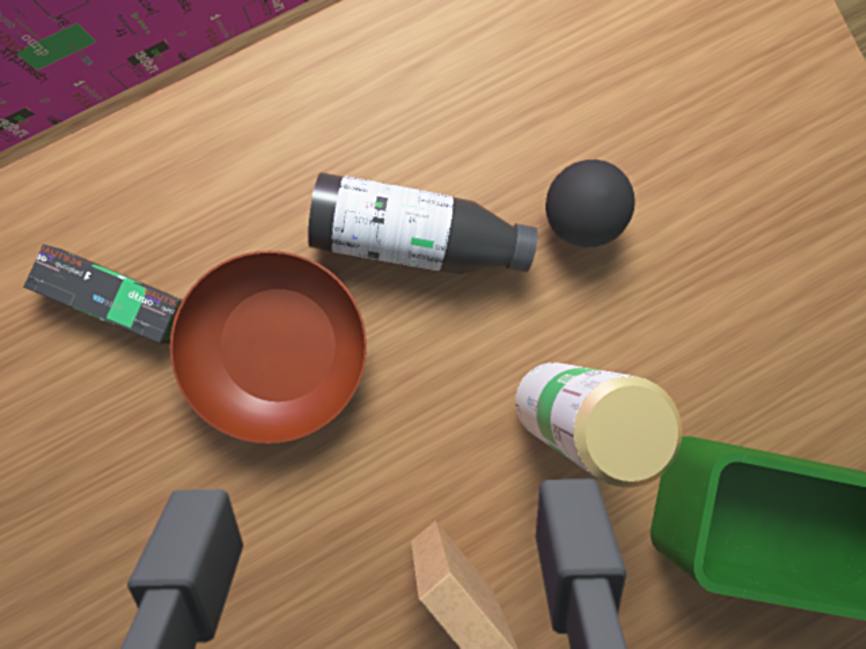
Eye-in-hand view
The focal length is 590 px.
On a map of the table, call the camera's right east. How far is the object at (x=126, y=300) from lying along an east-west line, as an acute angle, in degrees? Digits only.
23
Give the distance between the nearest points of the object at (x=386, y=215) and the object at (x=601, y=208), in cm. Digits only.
1
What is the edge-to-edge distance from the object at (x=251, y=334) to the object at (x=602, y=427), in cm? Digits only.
10
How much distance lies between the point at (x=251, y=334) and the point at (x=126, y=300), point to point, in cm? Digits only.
8
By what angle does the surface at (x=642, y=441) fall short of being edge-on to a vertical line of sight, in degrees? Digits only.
90
